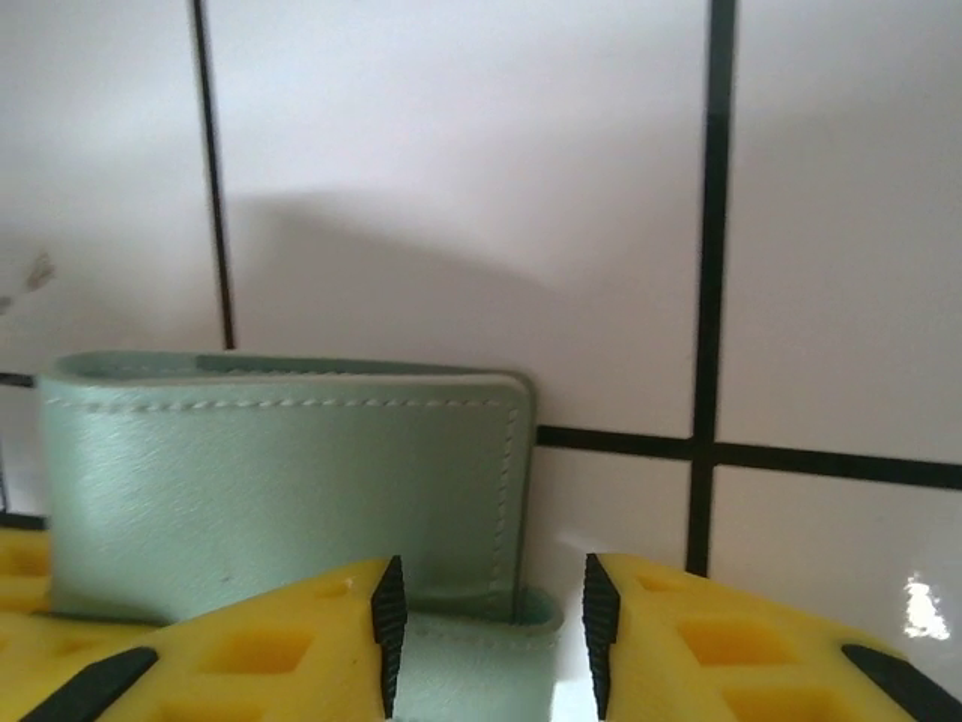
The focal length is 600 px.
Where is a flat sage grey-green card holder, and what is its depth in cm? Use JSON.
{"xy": [286, 482], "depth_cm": 9.6}
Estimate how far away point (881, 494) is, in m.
0.086
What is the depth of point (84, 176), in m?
0.141
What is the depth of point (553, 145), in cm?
9.6
